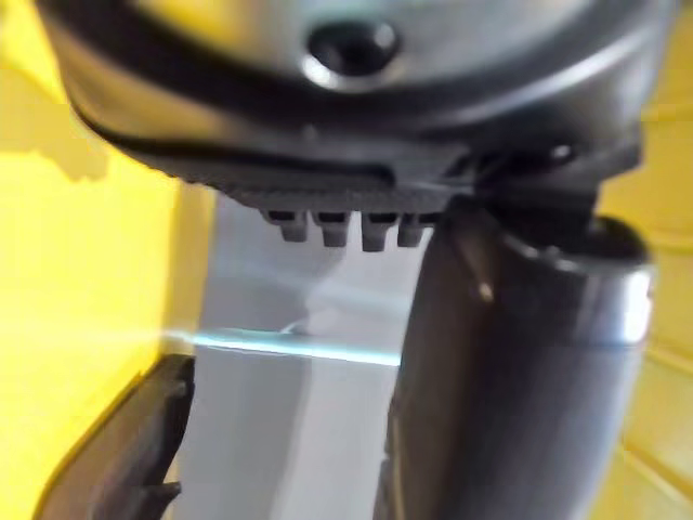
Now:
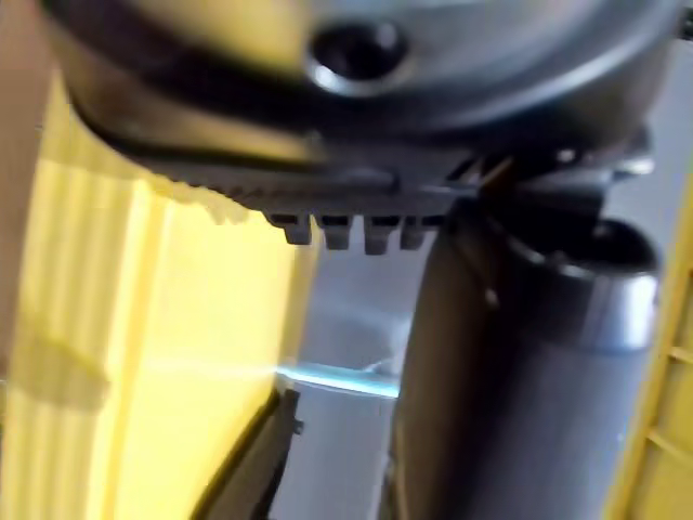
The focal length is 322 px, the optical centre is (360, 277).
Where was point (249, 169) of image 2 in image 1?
on the gripper
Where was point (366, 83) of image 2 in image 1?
moved
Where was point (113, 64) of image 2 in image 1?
on the gripper
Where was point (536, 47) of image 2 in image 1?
moved
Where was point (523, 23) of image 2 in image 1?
moved
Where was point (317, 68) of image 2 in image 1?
moved
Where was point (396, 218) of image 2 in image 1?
on the gripper
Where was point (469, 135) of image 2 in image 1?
on the gripper
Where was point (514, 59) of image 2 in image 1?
moved
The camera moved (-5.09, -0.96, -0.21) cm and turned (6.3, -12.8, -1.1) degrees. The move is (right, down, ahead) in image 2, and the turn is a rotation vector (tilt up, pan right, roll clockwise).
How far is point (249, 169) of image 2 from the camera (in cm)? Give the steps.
In image 1: it moves with the camera, so can't triangulate
Depth ~ 5.5 cm
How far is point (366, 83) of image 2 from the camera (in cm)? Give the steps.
In image 1: it moved, so can't triangulate
Depth ~ 4.5 cm
